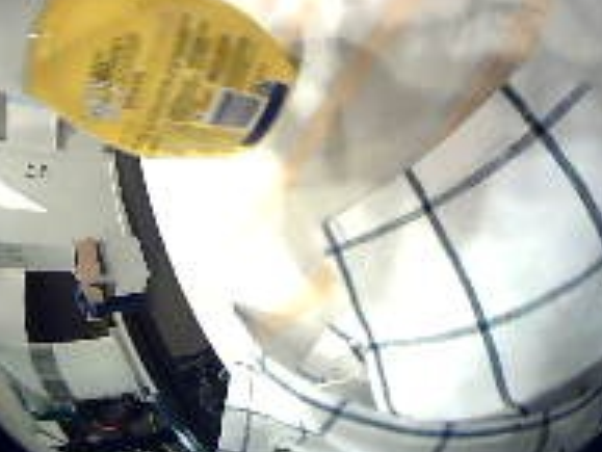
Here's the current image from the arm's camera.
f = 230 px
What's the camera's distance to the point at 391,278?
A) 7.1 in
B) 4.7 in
B

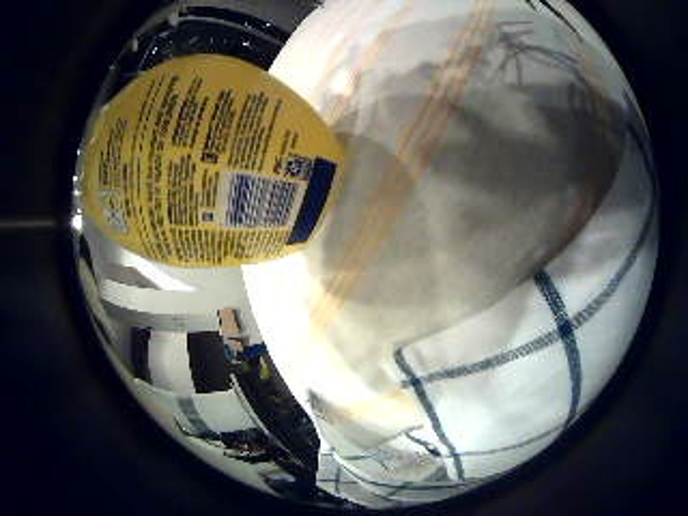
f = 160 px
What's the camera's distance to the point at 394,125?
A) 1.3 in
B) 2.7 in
B

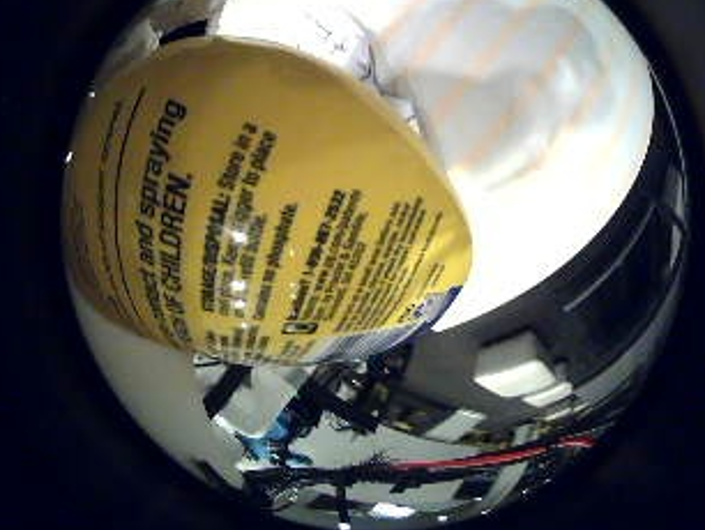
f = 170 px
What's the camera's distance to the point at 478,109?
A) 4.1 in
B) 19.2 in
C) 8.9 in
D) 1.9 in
A

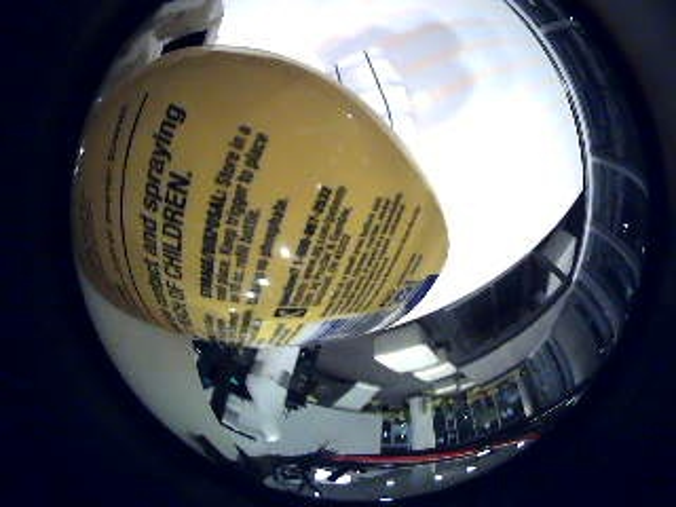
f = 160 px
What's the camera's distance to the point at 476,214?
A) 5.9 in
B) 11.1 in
B

